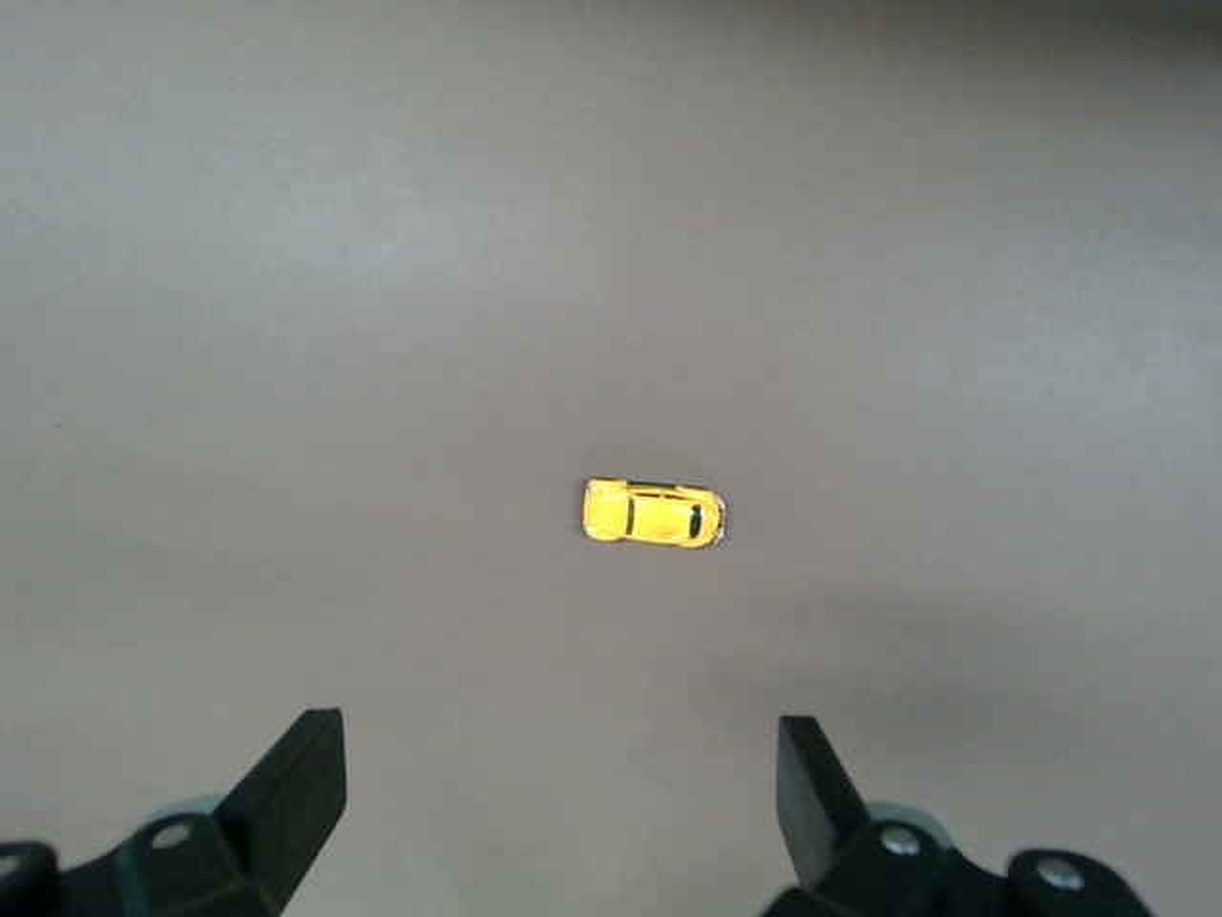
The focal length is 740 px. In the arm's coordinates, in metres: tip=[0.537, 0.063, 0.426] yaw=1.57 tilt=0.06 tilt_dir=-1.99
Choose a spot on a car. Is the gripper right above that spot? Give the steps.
Car: pixel (653, 512)
Where the gripper would land: (624, 488)
Error right in the picture ≈ 0.023 m
Error up in the picture ≈ -0.017 m
Picture right, in the arm's axes = (cos(yaw), sin(yaw)) = (cos(1.57), sin(1.57)) = (0.001, 1.000)
Picture up, in the arm's axes = (-sin(yaw), cos(yaw)) = (-1.000, 0.001)
Move = error right * picture right + error up * picture up = 0.023 * (0.001, 1.000) + (-0.017) * (-1.000, 0.001) = (0.017, 0.023) m
New position = tip + move = (0.537, 0.063) + (0.017, 0.023) = (0.554, 0.086) m
Length of the move = sqrt(0.017^2 + 0.023^2) = 0.029 m
Lined up (within 0.02 m)? 0.029 >= 0.02, so no
